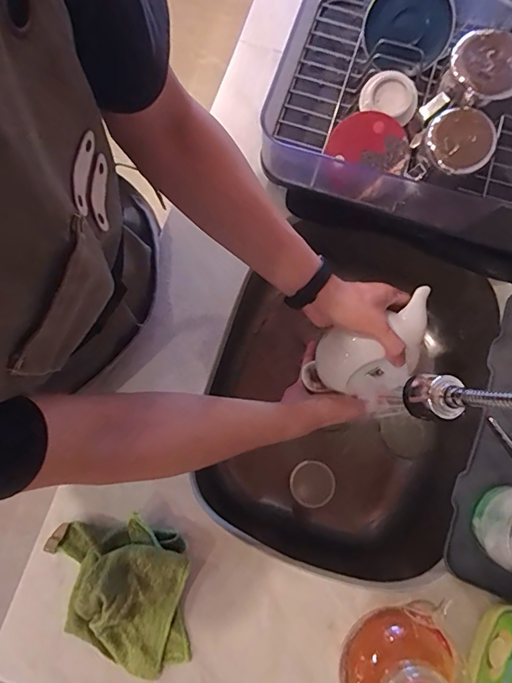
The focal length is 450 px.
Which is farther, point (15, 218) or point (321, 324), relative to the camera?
point (321, 324)

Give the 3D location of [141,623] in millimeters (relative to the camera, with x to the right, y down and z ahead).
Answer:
(-126, 310, 490)

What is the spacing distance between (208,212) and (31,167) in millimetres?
227

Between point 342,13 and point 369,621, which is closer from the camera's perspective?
point 369,621

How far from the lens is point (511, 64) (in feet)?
1.593

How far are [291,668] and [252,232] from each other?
1.582 ft

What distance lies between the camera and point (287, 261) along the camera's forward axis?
0.477 meters

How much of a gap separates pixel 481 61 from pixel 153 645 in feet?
2.406

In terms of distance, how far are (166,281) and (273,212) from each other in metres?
0.196

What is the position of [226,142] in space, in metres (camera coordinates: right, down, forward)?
(-0.029, -0.195, 0.436)

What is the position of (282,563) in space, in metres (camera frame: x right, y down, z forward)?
(0.031, 0.261, 0.526)

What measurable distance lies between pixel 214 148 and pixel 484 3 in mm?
462

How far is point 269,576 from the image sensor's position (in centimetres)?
52.2

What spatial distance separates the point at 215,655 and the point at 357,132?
64.6 cm

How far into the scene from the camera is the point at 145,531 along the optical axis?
0.509 metres

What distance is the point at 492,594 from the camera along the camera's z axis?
1.661 feet

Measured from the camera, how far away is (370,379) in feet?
1.837

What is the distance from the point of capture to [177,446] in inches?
15.78

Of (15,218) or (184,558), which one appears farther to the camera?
(184,558)

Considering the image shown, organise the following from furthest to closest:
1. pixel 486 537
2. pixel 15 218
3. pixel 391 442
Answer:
pixel 391 442 → pixel 486 537 → pixel 15 218

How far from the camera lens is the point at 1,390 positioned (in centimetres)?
28.1

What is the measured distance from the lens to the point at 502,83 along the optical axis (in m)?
0.482

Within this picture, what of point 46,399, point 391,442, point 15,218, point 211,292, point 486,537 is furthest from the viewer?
point 391,442
